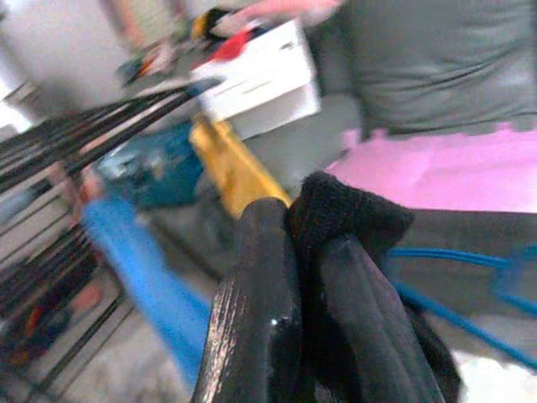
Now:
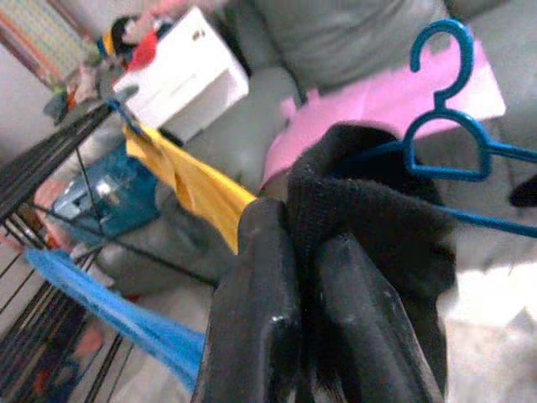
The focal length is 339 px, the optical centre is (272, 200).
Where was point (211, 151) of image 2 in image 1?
[266, 159]
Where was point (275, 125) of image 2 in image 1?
[333, 151]
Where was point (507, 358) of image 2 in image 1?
out of view
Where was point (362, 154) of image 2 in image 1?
moved
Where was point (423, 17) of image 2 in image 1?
[514, 91]
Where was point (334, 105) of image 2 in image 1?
[398, 150]
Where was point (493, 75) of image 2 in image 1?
out of view
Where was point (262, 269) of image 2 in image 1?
on the gripper
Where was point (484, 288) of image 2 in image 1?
[500, 383]
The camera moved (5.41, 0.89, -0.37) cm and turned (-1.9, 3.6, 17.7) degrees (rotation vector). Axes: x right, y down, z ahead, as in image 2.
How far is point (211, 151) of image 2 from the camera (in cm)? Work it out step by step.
In image 1: (266, 159)
Lens distortion: small
Corrected for the turn = (266, 159) rotated by (1.9, -3.6, -17.7) degrees = (231, 155)
Parallax in x = 231 - 211 = 20 px
Pixels from centre = 231 - 272 = -41 px
Depth = (focal length * move right - pixels from centre * move ahead) / parallax = (339 * 5.41 - (-41) * (-0.37)) / 20 = (1833.99 - 15.17) / 20 = 1818.82 / 20 = 90.9 cm
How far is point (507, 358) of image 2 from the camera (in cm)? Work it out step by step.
In image 1: out of view, so can't triangulate
Estimated depth ≈ 69.4 cm
